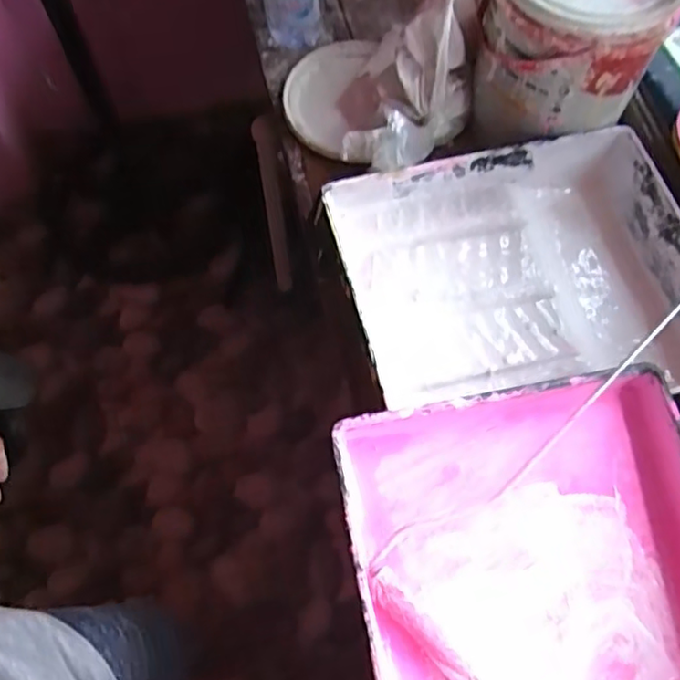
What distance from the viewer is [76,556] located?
127.4cm

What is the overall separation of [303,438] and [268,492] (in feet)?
0.447

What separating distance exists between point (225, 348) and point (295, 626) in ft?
2.063

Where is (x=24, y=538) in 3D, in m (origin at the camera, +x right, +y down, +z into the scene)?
(-0.628, 0.396, 1.294)

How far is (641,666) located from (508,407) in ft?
0.729

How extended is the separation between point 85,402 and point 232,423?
0.332m

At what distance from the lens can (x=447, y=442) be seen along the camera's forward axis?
1.719 feet

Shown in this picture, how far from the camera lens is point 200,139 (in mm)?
1533

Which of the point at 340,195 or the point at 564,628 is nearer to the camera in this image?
the point at 564,628

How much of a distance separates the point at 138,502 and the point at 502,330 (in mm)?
981

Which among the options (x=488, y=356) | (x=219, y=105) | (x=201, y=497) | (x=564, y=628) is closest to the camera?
(x=564, y=628)

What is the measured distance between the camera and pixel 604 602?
0.491m

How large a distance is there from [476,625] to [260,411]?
3.239ft

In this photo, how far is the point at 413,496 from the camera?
19.98 inches

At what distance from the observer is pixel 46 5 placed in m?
1.194

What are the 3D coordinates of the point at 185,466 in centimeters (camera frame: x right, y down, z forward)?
(-32.7, 27.1, 137.3)

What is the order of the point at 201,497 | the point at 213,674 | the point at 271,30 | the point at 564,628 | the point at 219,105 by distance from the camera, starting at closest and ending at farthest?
1. the point at 564,628
2. the point at 271,30
3. the point at 213,674
4. the point at 201,497
5. the point at 219,105

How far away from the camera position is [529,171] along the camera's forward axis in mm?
699

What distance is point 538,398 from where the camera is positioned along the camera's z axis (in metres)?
0.527

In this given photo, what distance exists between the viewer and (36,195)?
5.217 feet

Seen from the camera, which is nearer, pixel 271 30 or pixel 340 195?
pixel 340 195

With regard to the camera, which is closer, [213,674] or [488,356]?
[488,356]

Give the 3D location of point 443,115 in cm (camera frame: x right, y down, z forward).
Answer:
(11.5, -24.9, 71.7)
